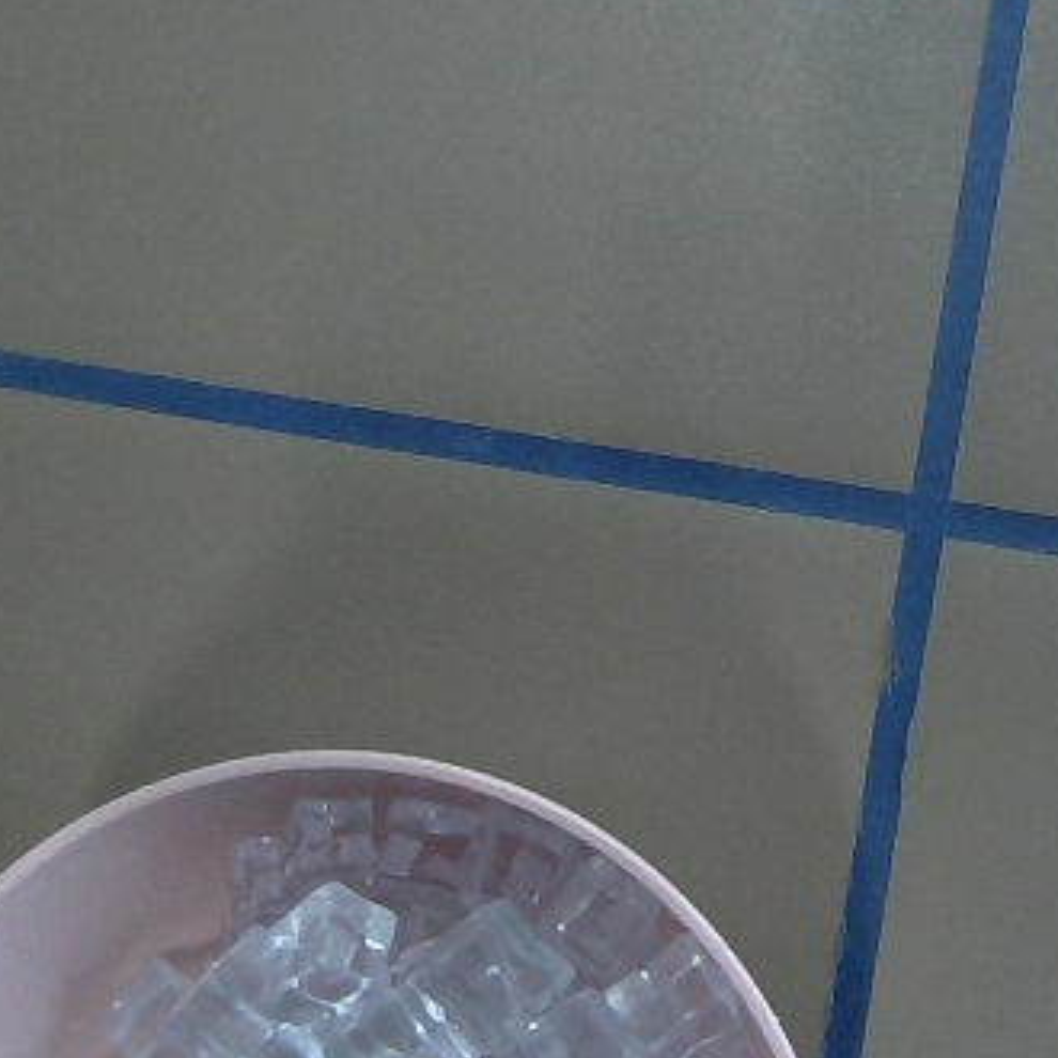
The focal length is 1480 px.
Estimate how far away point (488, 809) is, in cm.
32.1
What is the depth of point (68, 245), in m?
0.404
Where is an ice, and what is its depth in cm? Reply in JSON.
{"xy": [601, 915], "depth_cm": 32.6}
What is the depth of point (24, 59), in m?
0.409
